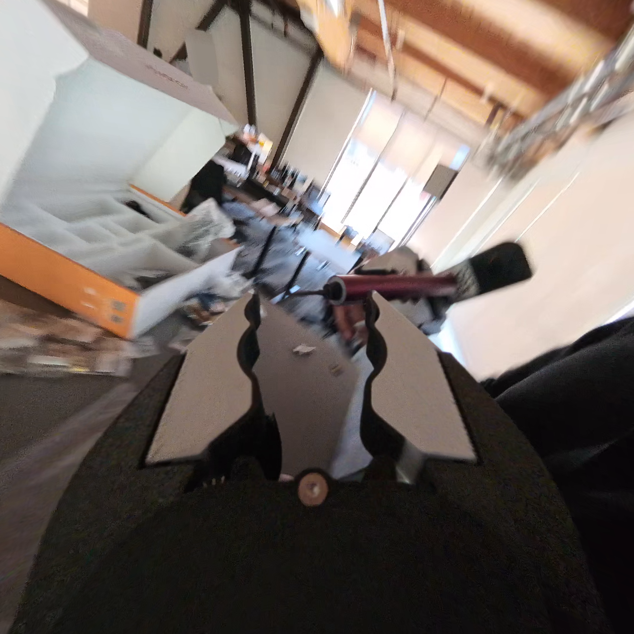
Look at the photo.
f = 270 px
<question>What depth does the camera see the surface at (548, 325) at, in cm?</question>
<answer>225.3 centimetres.</answer>
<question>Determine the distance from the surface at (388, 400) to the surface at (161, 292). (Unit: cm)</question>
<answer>43.4 centimetres.</answer>
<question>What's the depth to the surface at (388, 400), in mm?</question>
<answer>74 millimetres.</answer>
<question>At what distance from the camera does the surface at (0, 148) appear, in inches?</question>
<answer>11.6 inches.</answer>
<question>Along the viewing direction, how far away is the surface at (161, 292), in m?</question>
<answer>0.415 metres.</answer>
